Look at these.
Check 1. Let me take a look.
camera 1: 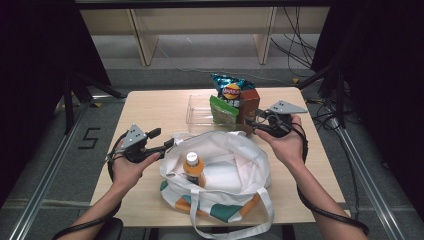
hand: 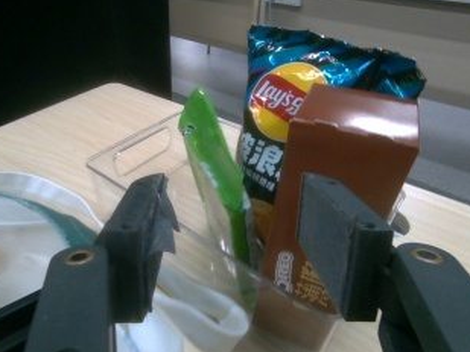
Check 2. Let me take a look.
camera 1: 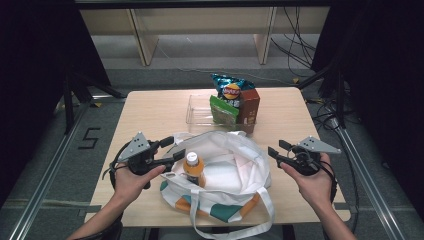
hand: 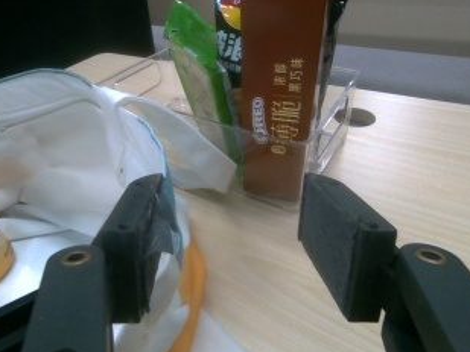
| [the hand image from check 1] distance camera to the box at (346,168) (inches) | 6 |
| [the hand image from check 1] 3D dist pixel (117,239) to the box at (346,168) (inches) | 4 |
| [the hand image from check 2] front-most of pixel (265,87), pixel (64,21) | pixel (265,87) |
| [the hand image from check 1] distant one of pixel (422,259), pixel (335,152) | pixel (335,152) |
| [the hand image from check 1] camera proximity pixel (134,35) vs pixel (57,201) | pixel (57,201) |
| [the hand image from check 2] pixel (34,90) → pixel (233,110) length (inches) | 6 |
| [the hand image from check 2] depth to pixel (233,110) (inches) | 11 |
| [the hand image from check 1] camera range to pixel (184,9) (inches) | 67 |
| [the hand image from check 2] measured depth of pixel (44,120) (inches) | 11 |
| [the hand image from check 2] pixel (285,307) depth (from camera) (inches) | 9 |
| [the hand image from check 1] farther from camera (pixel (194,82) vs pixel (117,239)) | pixel (194,82) |
